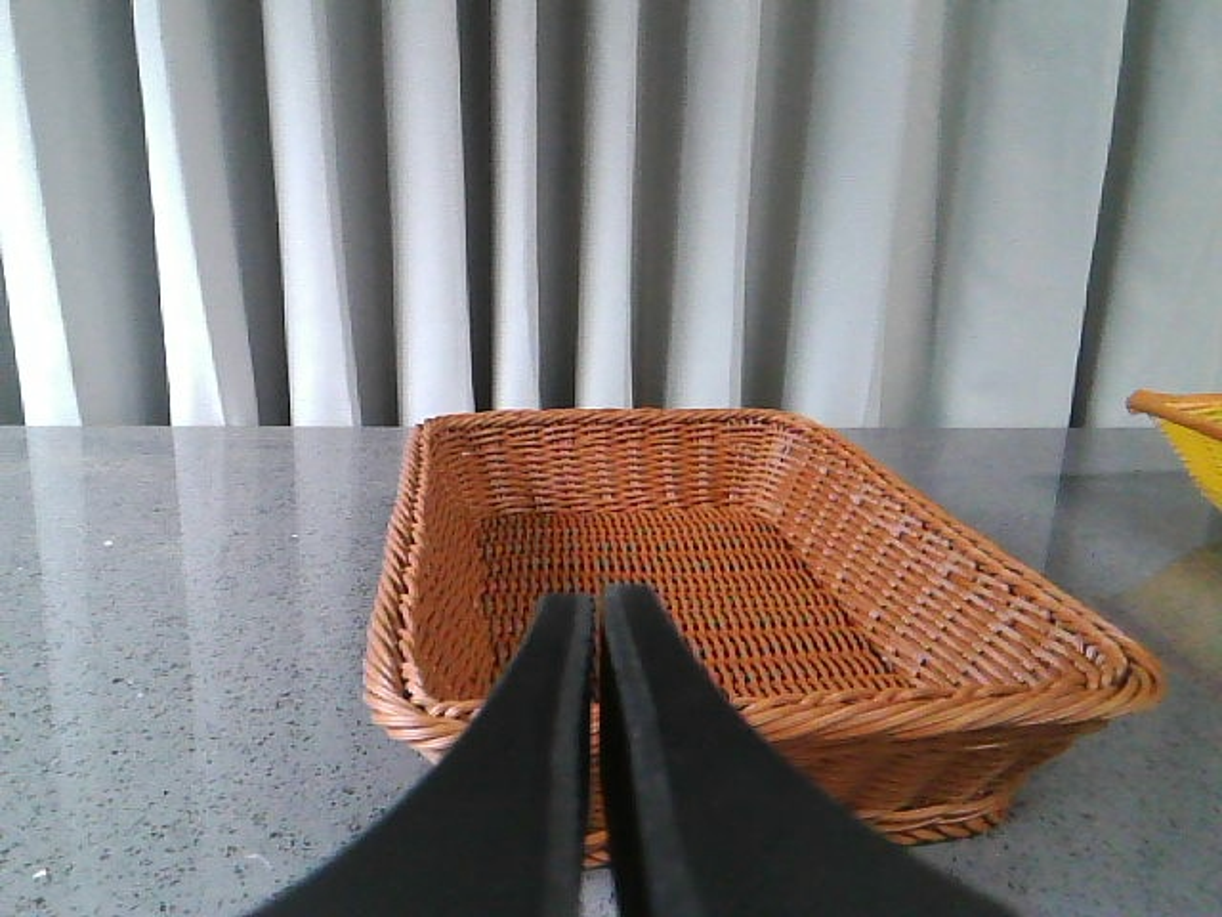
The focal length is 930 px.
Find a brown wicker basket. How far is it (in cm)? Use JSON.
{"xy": [953, 574], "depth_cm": 38.5}
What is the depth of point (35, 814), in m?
0.304
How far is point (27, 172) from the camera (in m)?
0.680
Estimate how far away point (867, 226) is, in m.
0.744
